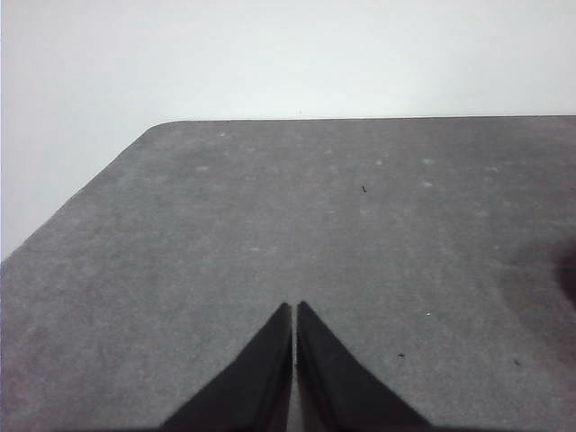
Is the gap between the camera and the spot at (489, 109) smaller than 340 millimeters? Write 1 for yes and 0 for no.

0

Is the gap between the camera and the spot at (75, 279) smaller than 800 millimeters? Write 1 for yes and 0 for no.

1

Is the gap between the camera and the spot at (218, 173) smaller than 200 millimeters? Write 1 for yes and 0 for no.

0

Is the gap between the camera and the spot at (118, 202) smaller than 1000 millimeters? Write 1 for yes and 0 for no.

1

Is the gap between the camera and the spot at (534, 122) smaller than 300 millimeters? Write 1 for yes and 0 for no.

0

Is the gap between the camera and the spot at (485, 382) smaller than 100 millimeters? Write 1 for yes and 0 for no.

0

